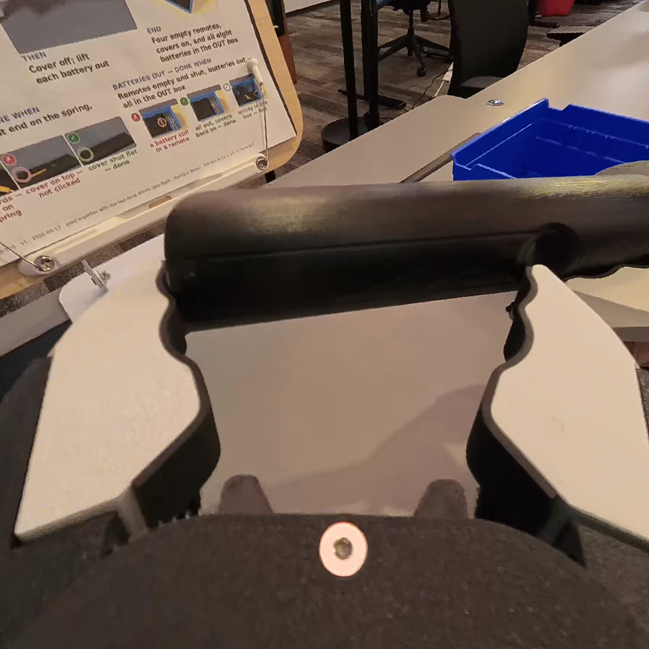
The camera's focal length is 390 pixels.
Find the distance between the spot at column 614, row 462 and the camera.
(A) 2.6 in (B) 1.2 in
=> A
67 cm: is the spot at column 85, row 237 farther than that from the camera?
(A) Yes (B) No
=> B
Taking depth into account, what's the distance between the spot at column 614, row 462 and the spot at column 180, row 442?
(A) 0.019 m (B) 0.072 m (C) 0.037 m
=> B
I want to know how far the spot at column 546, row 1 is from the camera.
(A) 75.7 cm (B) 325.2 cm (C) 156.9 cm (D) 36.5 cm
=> B
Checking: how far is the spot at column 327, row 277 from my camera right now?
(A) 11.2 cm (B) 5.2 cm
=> A
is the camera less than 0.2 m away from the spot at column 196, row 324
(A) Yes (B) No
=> A
